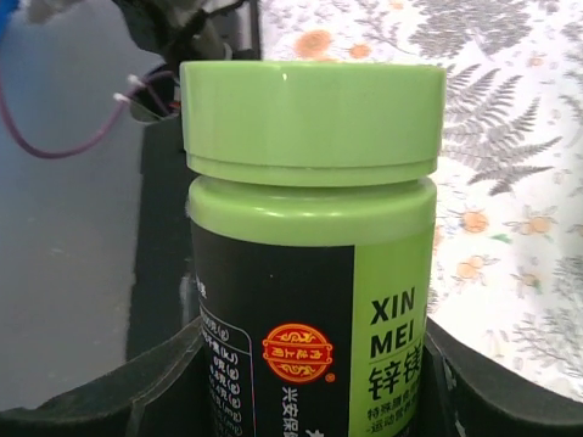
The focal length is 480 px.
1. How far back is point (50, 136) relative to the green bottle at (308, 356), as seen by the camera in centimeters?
49.4 centimeters.
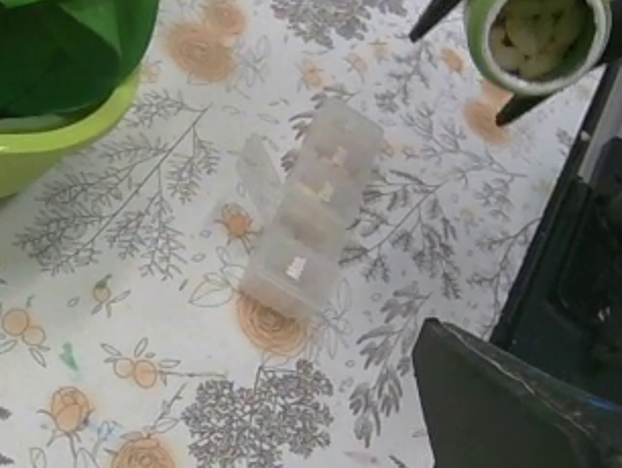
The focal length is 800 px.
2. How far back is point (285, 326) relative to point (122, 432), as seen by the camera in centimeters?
7.3 centimeters.
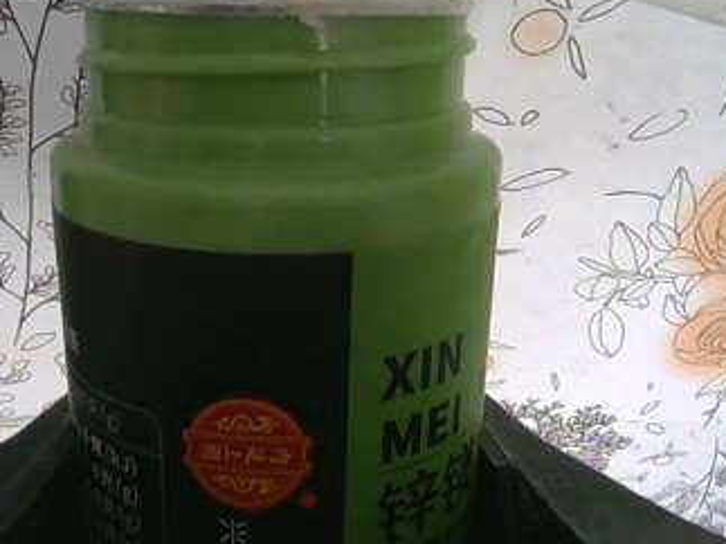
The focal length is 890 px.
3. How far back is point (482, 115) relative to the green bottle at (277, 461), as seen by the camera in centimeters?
8.0 centimeters.
